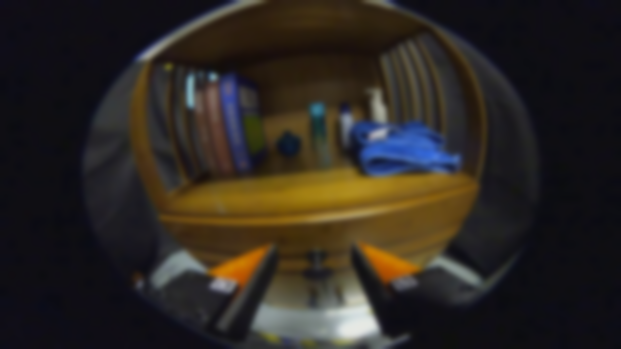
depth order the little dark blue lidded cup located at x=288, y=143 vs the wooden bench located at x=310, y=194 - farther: little dark blue lidded cup
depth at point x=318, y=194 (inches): 7.8
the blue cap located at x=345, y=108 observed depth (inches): 14.3
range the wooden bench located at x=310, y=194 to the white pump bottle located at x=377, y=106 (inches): 13.7
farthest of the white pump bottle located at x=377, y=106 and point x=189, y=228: white pump bottle located at x=377, y=106
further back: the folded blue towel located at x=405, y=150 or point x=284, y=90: point x=284, y=90
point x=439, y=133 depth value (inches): 9.1
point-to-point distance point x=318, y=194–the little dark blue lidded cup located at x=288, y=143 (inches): 9.1
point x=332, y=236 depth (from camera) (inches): 6.5
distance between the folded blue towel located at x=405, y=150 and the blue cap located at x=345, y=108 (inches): 9.2
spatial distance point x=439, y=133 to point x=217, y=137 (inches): 19.2
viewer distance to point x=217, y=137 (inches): 12.3
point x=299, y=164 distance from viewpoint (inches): 12.9
